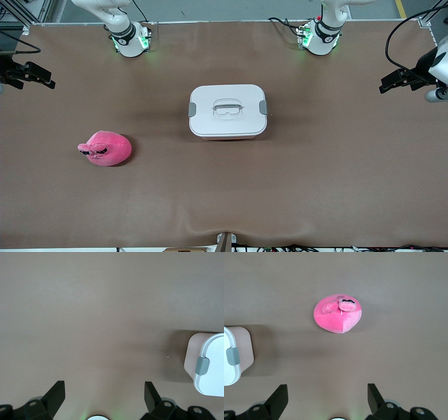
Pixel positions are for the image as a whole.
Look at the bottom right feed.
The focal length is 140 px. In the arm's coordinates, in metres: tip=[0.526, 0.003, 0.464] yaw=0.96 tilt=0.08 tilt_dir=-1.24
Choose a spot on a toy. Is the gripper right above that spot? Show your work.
Toy: at (337, 316)
Where the gripper would land: (337, 331)
Offset right in the image ≈ 0.004 m
Offset up in the image ≈ 0.073 m
Image right, in the arm's axes = (cos(yaw), sin(yaw)) = (cos(0.96), sin(0.96)) = (0.574, 0.819)
Image up, in the arm's axes = (-sin(yaw), cos(yaw)) = (-0.819, 0.574)
Move = offset right * image right + offset up * image up = 0.004 * (0.574, 0.819) + 0.073 * (-0.819, 0.574) = (-0.057, 0.045) m
Goal = tip + move = (0.526, 0.003) + (-0.057, 0.045) = (0.469, 0.048) m
Length of the move = sqrt((-0.057)^2 + 0.045^2) = 0.073 m
Lined up (within 0.02 m)? 0.073 >= 0.02, so no
